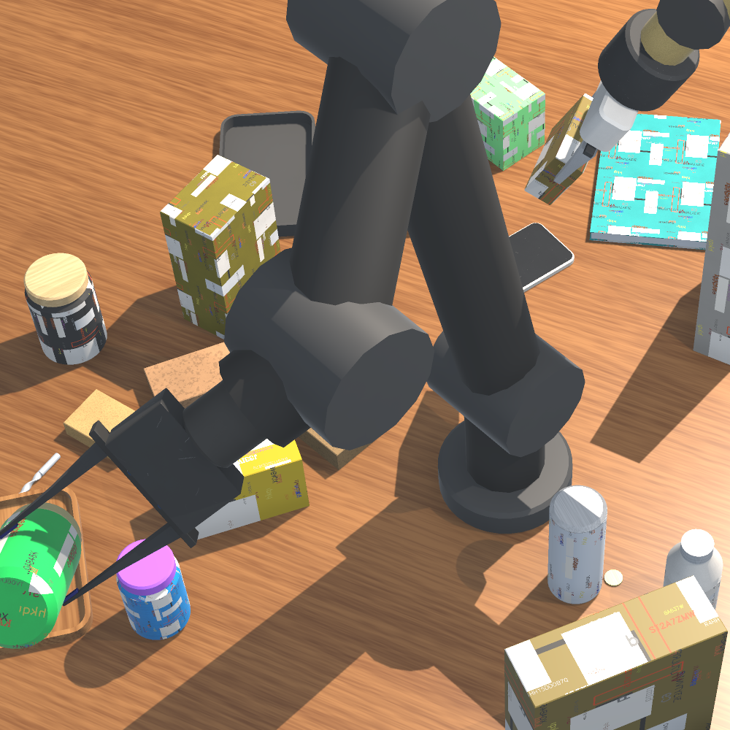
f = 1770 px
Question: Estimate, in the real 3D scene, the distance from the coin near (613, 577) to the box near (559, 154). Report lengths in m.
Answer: Roughly 0.42m.

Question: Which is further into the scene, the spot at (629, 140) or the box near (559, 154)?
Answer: That's the spot at (629, 140).

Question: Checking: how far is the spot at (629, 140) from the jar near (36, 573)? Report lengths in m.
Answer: The distance is about 1.07m.

